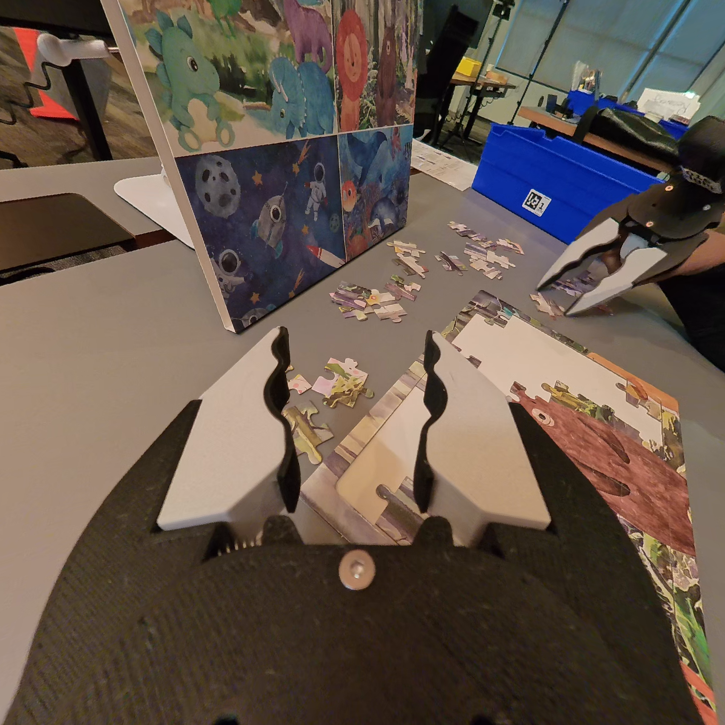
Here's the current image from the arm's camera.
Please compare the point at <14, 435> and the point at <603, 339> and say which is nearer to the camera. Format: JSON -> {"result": "point at <14, 435>"}
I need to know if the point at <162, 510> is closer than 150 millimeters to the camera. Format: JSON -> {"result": true}
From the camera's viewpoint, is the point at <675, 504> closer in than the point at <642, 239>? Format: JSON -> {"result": true}
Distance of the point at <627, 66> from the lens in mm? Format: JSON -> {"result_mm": 4285}
